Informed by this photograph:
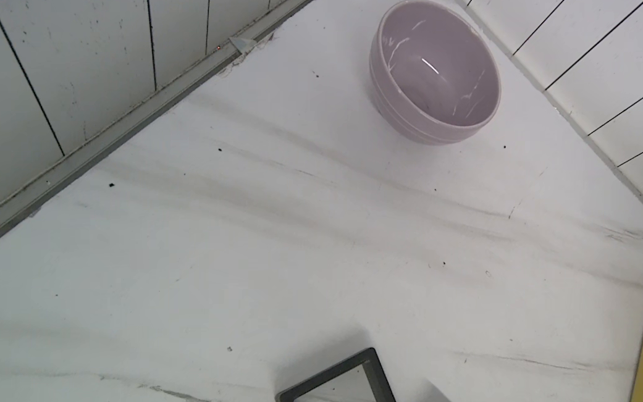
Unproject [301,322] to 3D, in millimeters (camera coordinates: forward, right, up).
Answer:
(291, -12, -80)

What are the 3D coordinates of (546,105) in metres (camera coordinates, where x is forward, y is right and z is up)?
(0.453, 0.262, 0.104)

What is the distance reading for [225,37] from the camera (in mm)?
402

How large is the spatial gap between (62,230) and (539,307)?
1.198 ft

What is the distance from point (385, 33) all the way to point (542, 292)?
0.257m

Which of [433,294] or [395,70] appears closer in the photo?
[433,294]

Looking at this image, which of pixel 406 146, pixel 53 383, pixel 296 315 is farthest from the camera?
pixel 406 146

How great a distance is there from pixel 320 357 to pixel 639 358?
34.1cm

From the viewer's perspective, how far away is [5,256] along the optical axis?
26.5 cm

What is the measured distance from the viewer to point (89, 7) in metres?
0.267

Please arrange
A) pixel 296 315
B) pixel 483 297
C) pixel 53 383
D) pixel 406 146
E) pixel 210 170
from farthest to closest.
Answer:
pixel 406 146, pixel 483 297, pixel 210 170, pixel 296 315, pixel 53 383

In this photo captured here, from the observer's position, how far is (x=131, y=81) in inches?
13.21

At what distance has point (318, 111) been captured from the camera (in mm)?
357

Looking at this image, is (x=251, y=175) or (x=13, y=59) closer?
(x=13, y=59)

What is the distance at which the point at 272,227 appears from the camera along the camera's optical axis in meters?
0.310

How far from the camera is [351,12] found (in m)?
0.409

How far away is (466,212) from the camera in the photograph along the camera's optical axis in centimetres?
36.5

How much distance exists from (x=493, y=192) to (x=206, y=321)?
0.273 m

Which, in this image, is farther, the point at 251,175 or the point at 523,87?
the point at 523,87

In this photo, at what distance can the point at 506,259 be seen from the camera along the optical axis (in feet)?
1.180

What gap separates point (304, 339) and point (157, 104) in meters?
0.206

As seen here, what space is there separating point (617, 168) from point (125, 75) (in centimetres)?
53.4

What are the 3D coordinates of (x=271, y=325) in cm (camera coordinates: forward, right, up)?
(28.5, -3.1, -7.9)
